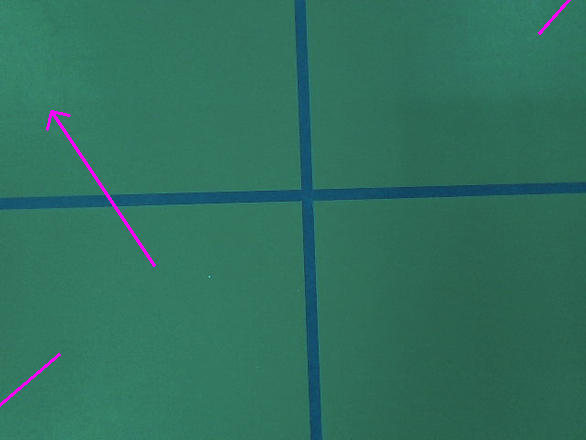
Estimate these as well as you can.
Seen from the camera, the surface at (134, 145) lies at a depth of 36.6cm.
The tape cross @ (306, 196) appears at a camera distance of 37.4cm.
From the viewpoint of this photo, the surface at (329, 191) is 37.5cm away.
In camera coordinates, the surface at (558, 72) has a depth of 38.9cm.
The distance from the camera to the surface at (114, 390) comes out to 35.9cm.
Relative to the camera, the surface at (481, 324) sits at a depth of 37.9cm.
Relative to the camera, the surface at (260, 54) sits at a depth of 37.5cm.
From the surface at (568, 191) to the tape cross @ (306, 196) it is 24.1cm.
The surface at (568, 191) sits 38.7cm from the camera.
